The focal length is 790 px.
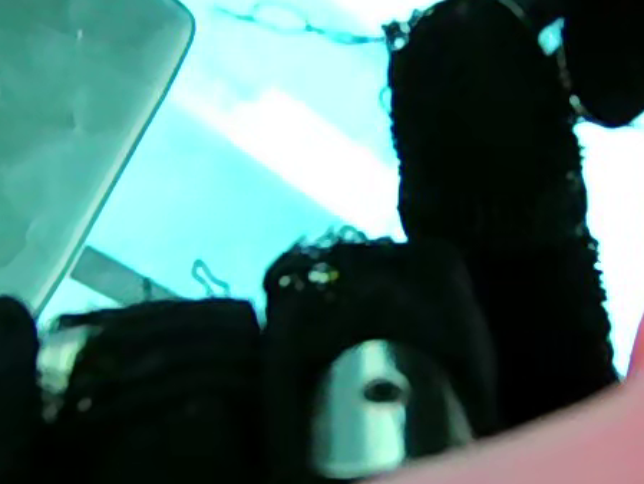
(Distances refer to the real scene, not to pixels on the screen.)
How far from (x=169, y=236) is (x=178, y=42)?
0.412 ft

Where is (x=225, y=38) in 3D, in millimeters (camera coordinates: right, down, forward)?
(-64, -139, 534)

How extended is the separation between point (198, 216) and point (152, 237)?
33 millimetres

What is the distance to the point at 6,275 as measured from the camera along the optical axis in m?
0.45

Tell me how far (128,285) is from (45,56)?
0.466ft

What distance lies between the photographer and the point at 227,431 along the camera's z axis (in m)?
0.08

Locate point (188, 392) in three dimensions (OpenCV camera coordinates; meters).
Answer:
(-0.013, 0.015, 0.082)

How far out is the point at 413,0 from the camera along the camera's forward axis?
2.040 ft

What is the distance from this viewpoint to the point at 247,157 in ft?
1.76

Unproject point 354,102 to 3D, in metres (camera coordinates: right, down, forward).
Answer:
(0.026, -0.105, 0.583)

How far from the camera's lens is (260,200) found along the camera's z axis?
0.54m

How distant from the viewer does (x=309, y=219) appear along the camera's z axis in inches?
22.00

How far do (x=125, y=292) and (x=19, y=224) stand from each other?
0.07 metres

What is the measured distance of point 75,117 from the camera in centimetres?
47.8

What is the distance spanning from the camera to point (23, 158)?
460 mm

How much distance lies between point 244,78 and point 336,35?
8.6 cm

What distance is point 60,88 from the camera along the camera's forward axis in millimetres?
475
